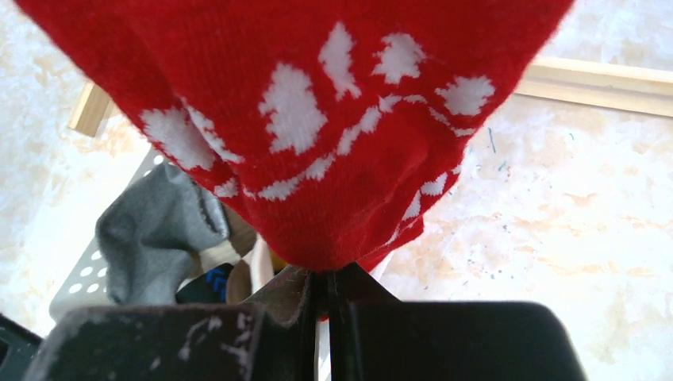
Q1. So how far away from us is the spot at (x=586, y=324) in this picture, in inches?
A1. 10.3 inches

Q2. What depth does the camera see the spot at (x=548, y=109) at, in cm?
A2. 30.5 centimeters

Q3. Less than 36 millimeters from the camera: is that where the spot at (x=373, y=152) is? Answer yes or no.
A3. No

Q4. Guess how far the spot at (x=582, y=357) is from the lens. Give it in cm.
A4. 25.8 centimeters

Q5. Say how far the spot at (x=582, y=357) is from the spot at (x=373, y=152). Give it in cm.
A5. 29.2 centimeters

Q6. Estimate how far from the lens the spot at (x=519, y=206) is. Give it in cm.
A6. 29.1 centimeters

